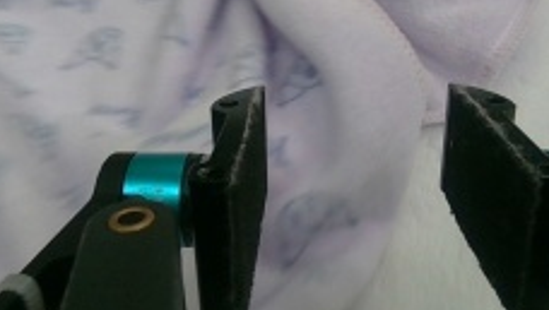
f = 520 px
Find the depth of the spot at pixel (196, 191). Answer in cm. 7.7 centimetres
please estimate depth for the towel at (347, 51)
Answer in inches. 6.2 inches
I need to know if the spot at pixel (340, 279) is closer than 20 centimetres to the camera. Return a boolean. True
